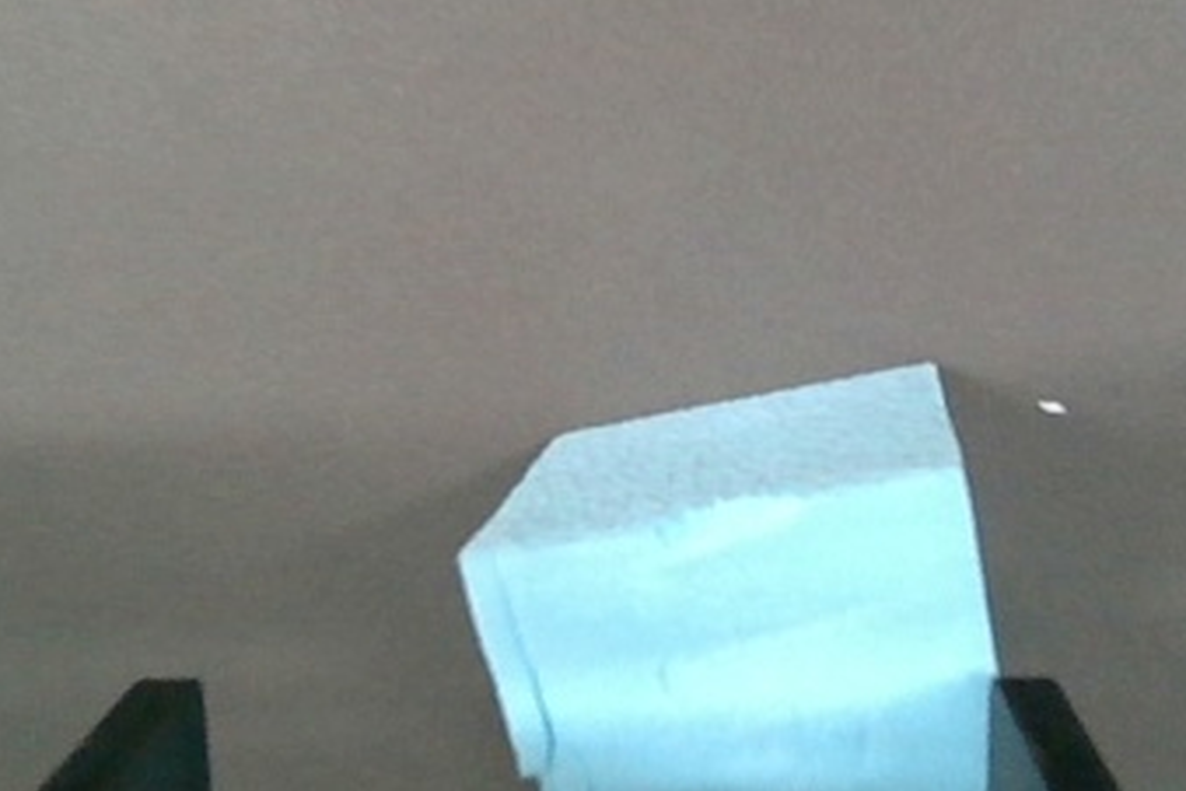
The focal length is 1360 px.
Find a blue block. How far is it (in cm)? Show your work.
Pixel: (732, 593)
Endpoints: (522, 766), (993, 674)
Span in the image = sqrt((993 - 522)**2 + (766 - 674)**2) = 480 px
Physical span ~ 5.3 cm
Depth = focal length * physical span / span in the image = 1360 * 5.3 / 480 = 15.0 cm
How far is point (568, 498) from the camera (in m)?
0.165
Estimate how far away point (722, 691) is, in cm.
14.6
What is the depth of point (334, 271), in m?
0.209
